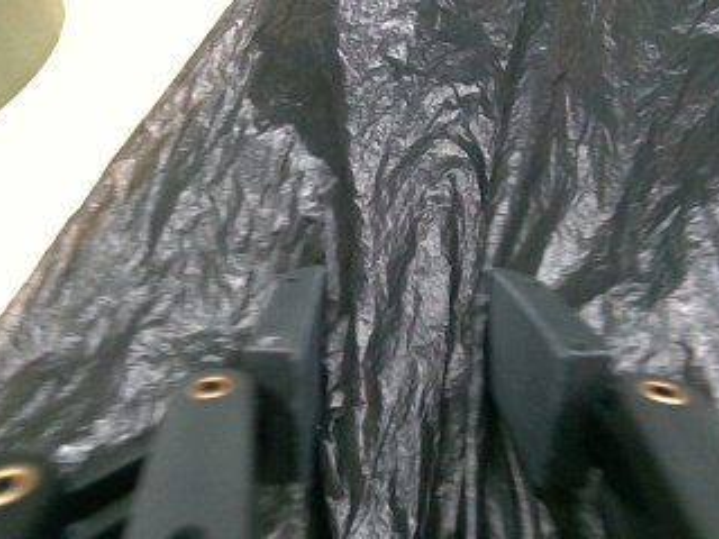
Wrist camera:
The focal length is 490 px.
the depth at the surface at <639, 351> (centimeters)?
9.6 centimeters
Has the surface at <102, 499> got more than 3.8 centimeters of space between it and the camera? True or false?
True
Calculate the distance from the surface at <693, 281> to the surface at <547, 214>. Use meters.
0.035 meters
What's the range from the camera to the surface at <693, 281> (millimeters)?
108 millimeters
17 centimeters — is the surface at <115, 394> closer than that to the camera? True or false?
True
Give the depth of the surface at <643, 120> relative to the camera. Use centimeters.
16.1 centimeters
